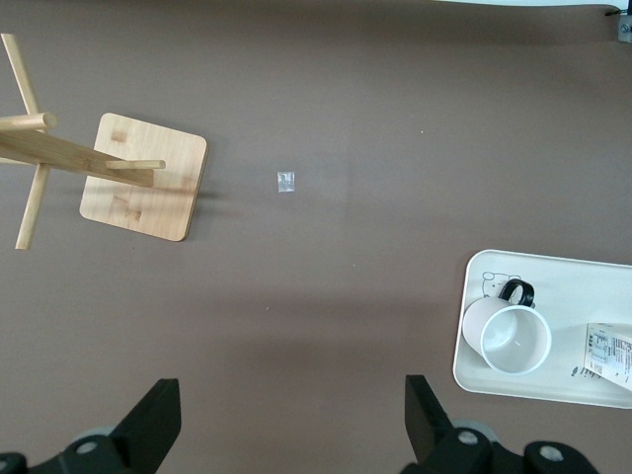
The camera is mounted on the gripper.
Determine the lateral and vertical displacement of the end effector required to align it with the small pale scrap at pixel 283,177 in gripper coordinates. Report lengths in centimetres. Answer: Move 4.3 cm to the left and 12.2 cm up.
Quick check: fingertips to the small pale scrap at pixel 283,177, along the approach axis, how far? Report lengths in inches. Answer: 16.6 in more.
